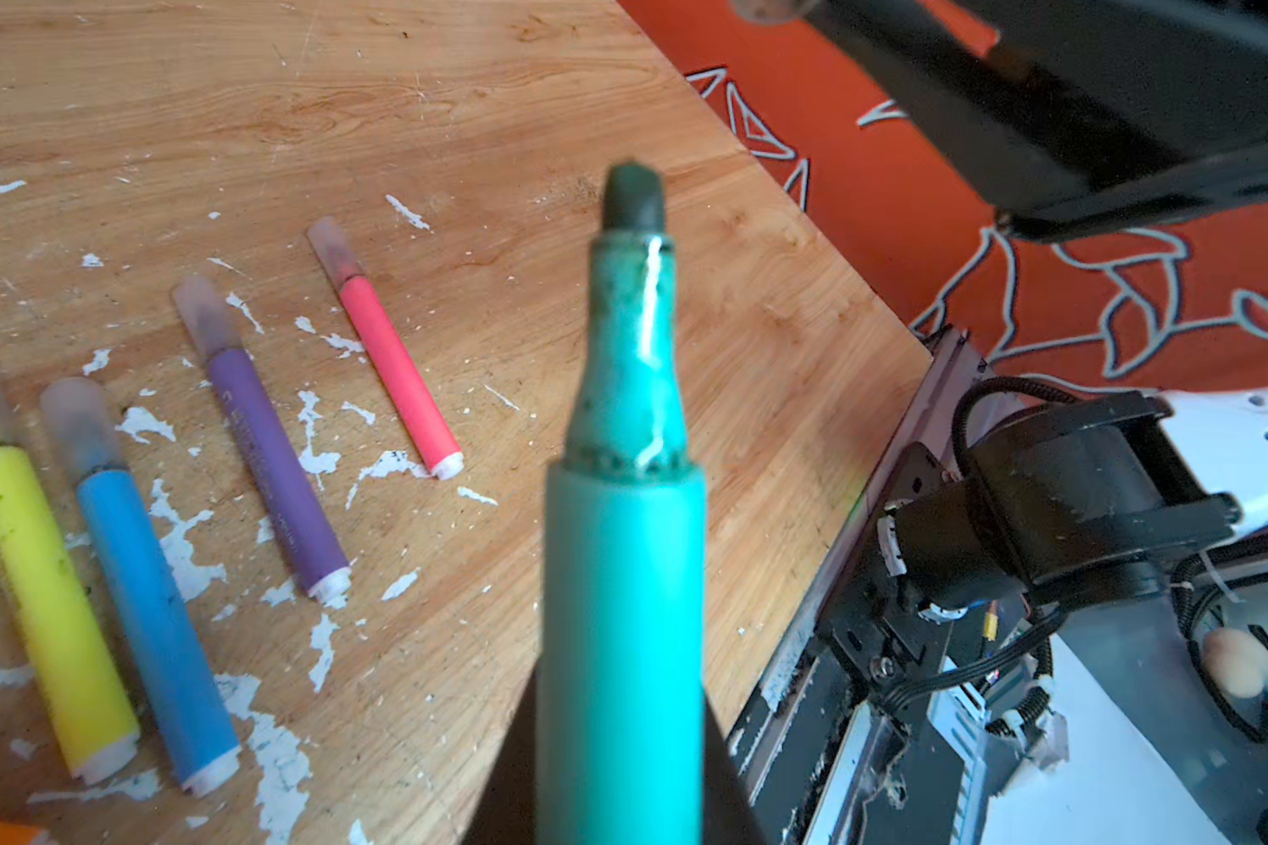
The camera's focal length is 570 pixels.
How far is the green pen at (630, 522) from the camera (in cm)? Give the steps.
Actual size ~ 1.4 cm
Edges: (545, 521), (706, 524)
Apparent size = sqrt((706 - 545)**2 + (524 - 521)**2) = 161 px
Depth = focal length * actual size / apparent size = 570 * 1.4 / 161 = 5.0 cm
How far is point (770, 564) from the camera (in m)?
0.315
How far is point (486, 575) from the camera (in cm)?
24.1
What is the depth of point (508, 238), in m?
0.348
